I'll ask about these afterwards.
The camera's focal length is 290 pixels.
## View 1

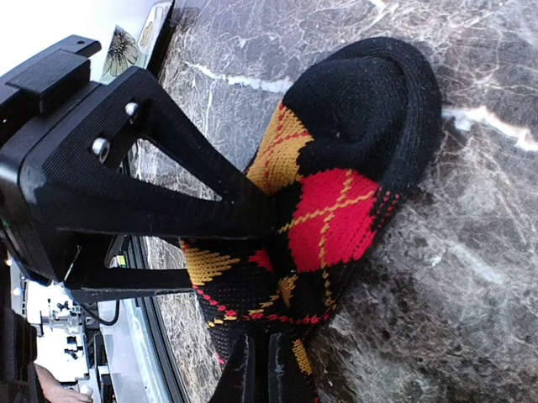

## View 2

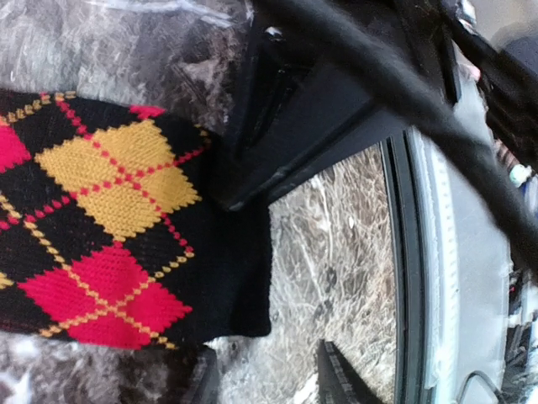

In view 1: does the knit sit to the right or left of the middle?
right

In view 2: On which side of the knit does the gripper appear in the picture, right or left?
right

